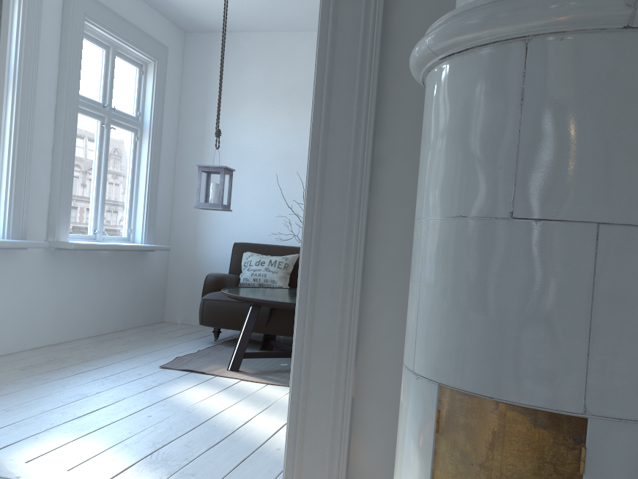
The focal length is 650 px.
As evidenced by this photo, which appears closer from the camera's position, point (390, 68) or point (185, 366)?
point (390, 68)

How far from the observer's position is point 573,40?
1.09 m

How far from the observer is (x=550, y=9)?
1078mm

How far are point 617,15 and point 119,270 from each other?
4.93m

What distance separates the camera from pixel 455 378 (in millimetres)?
1198

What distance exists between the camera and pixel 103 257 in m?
5.19

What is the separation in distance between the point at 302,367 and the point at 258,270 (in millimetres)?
3802

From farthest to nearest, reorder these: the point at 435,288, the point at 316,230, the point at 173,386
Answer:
the point at 173,386, the point at 316,230, the point at 435,288

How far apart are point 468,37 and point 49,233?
155 inches

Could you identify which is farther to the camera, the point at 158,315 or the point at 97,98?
the point at 158,315

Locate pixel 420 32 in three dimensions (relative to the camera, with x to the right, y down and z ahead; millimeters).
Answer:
(275, -559, 1781)

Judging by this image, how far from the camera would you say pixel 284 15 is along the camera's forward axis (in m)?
5.63

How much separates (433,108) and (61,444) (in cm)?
205

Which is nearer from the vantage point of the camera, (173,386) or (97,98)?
(173,386)

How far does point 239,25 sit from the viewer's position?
5986mm

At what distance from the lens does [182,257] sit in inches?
246

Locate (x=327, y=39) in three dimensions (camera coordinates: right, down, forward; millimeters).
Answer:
(24, -543, 1787)

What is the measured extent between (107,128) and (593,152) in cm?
468

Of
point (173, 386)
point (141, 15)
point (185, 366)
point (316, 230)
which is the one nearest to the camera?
point (316, 230)

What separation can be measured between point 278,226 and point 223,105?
4.18ft

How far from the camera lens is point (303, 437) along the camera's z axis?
5.82ft

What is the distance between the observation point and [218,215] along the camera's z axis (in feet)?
20.3

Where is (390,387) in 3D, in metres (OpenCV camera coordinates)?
(0.19, 0.41, 1.78)
